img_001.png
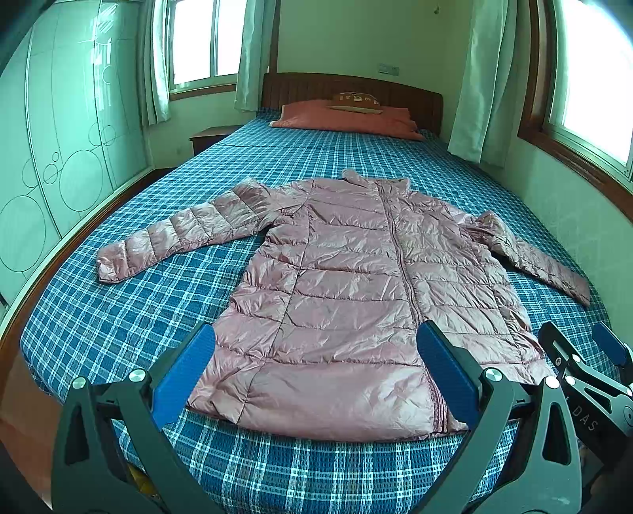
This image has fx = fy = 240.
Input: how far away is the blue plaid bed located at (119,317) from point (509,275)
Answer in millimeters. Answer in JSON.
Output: {"result_mm": 769}
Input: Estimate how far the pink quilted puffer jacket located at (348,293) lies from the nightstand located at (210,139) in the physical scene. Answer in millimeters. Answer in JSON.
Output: {"result_mm": 1755}
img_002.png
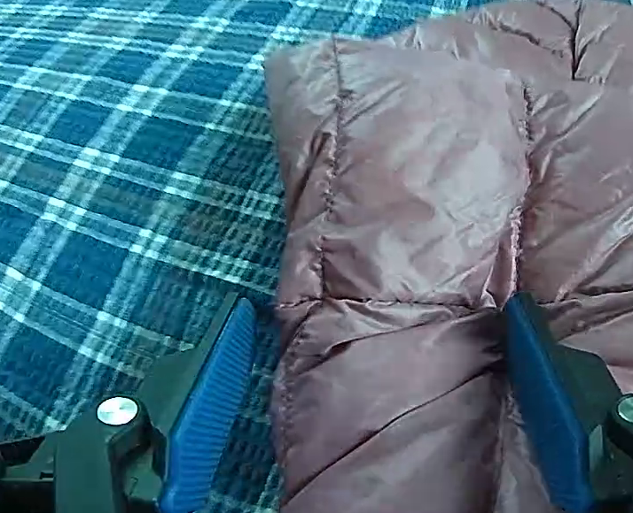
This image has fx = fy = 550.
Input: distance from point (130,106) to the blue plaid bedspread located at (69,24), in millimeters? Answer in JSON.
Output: {"result_mm": 87}
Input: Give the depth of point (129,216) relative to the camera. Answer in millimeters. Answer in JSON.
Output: {"result_mm": 165}
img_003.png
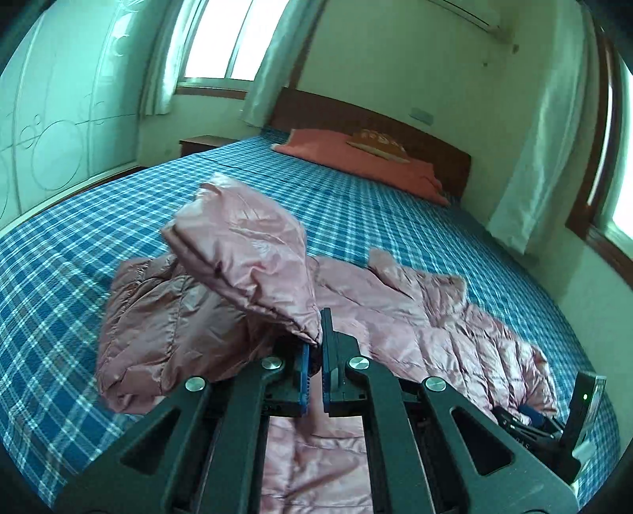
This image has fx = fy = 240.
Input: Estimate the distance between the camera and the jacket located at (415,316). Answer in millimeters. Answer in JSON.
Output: {"result_mm": 292}
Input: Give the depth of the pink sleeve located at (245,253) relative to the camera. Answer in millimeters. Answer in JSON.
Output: {"result_mm": 81}
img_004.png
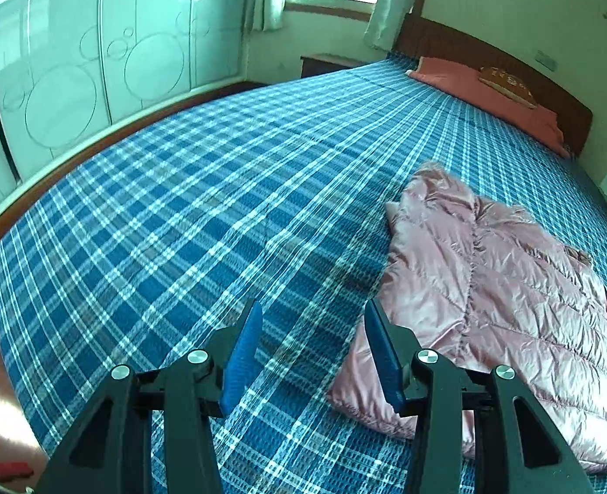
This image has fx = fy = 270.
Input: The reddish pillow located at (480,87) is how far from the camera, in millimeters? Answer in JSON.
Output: {"result_mm": 958}
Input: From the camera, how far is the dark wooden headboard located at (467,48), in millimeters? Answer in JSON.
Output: {"result_mm": 1075}
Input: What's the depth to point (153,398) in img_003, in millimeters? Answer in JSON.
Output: {"result_mm": 125}
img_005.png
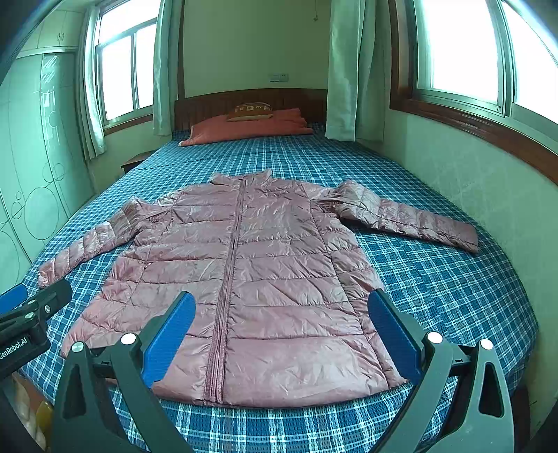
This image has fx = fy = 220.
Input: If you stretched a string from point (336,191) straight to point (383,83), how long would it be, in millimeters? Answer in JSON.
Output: {"result_mm": 811}
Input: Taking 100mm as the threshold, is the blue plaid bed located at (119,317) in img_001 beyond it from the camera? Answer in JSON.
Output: {"result": true}
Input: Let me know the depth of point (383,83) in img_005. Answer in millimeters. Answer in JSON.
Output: {"result_mm": 809}
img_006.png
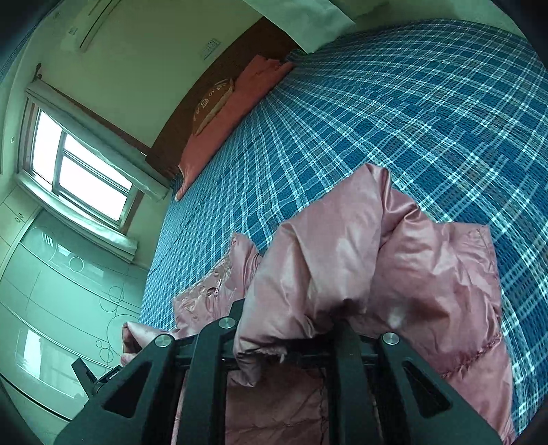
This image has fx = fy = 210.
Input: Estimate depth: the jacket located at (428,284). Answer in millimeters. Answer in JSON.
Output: {"result_mm": 76}
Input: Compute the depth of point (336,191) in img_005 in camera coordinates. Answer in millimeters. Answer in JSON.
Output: {"result_mm": 544}
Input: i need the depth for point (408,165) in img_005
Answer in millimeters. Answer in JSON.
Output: {"result_mm": 818}
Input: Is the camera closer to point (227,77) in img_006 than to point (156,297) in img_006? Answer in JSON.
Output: {"result": false}
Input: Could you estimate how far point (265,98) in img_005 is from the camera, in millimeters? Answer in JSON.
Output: {"result_mm": 1597}
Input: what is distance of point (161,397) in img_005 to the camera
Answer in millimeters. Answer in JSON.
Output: {"result_mm": 162}
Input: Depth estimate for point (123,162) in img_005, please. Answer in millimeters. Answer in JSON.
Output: {"result_mm": 1748}
